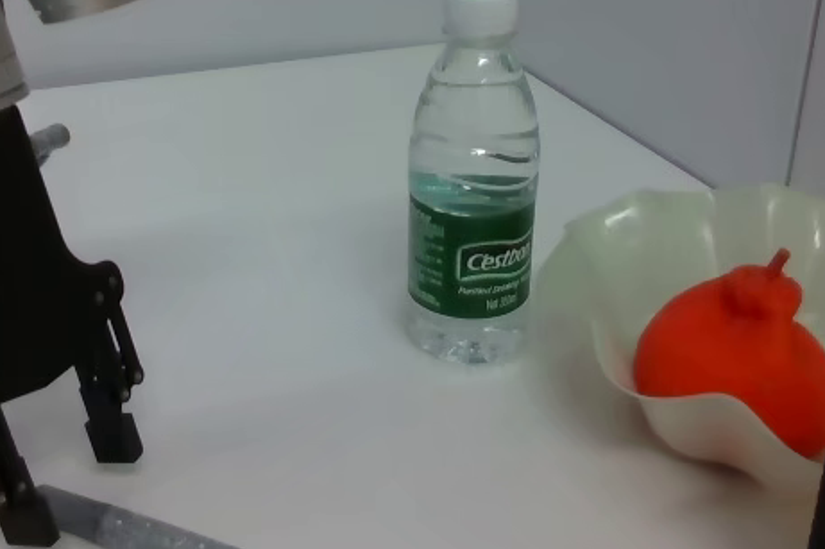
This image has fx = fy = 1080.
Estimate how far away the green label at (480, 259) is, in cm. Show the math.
Physical span ≈ 5.5 cm
Endpoints: (410, 257), (530, 261)
Span in pixels = √((530 - 410)² + (261 - 257)²) = 120 px
Distance = focal length × physical span / span in pixels = 1080 × 5.5 / 120 = 49.5 cm
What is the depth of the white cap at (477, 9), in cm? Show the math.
Physical span ≈ 3.0 cm
Endpoints: (444, 9), (516, 9)
Span in pixels = 516 - 444 = 72 px
Distance = focal length × physical span / span in pixels = 1080 × 3.0 / 72 = 45.0 cm
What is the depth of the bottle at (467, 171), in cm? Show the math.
Physical span ≈ 5.6 cm
Endpoints: (410, 171), (535, 173)
Span in pixels = √((535 - 410)² + (173 - 171)²) = 125 px
Distance = focal length × physical span / span in pixels = 1080 × 5.6 / 125 = 48.4 cm
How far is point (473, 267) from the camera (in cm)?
48.9
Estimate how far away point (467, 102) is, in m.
0.47
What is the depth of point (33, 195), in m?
0.37
